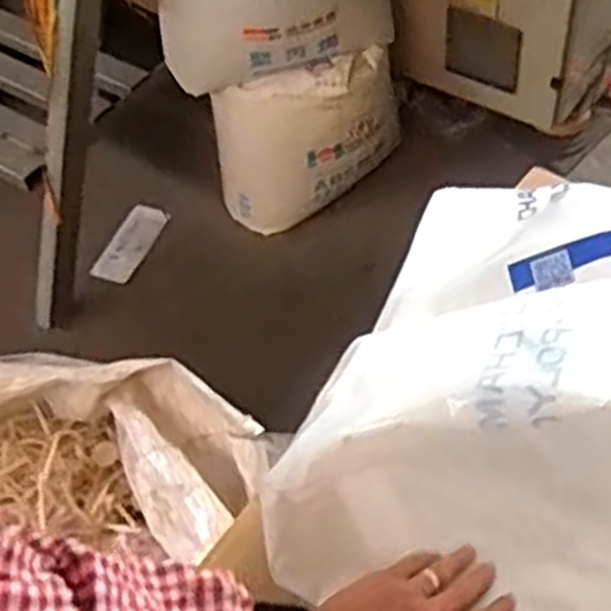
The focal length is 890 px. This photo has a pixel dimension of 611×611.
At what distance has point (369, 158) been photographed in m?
1.79

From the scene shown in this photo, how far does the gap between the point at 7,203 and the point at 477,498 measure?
4.489 ft

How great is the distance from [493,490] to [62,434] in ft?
2.66

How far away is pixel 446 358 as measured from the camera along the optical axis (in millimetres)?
542

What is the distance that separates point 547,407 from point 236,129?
1.28 m

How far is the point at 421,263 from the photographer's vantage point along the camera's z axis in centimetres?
74.5

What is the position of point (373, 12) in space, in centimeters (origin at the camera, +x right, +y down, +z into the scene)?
(11.9, -51.2, 150.6)

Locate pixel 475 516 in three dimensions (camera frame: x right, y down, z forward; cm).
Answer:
(13.3, 16.0, 69.2)

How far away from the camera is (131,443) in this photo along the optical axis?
1129mm

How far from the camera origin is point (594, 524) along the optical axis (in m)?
0.68

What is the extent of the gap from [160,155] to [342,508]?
3.925 feet

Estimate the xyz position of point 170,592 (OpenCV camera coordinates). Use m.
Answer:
(-0.067, 0.147, 0.493)

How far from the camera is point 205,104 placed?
1.64m

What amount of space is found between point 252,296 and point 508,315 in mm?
1401

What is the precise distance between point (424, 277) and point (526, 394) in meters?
0.26

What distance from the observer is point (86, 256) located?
1829 millimetres

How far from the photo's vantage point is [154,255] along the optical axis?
1864 mm

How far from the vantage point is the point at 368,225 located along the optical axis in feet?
6.34
